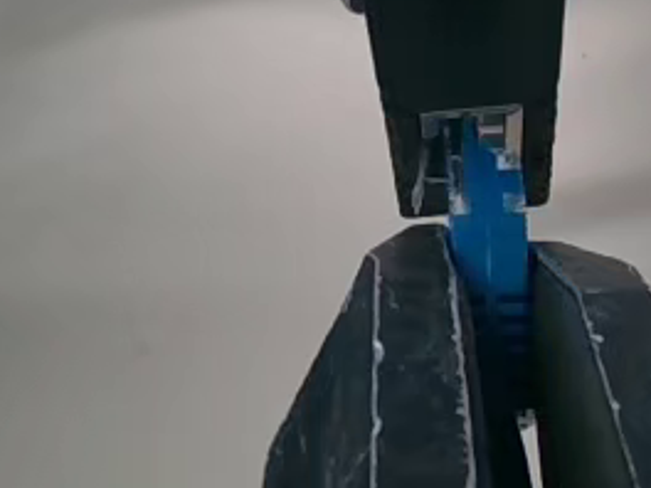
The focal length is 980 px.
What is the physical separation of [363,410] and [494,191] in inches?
1.31

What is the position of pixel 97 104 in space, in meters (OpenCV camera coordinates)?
(-0.064, -0.040, 0.278)

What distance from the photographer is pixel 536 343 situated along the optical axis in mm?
87

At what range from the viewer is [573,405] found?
73 mm

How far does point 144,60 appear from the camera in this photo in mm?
284

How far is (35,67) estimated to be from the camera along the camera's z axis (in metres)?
0.294

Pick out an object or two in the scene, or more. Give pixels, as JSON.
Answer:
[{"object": "blue Ethernet cable", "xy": [487, 213]}]

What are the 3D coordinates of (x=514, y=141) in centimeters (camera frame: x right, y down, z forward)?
(1.9, -1.0, 9.5)

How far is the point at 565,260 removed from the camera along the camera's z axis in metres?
0.087

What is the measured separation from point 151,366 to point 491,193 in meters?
0.144

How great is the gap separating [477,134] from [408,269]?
0.020 metres

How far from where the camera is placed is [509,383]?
0.286 feet

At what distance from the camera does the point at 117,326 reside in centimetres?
23.1

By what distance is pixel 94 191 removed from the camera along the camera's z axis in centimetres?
25.9
